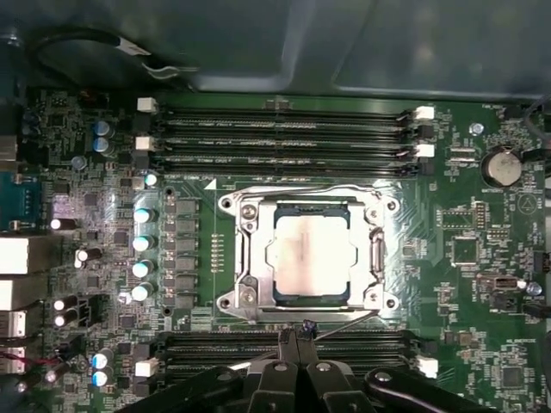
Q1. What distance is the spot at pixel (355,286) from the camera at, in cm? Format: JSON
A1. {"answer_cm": 18.9}

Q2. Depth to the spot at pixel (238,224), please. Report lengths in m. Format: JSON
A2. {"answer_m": 0.189}

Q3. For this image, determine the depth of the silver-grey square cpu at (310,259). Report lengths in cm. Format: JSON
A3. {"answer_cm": 18.8}

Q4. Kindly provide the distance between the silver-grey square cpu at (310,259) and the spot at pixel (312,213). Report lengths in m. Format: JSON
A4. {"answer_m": 0.025}

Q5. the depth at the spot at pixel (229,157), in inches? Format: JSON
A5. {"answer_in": 7.6}

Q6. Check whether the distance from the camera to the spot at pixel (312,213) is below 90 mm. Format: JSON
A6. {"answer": false}

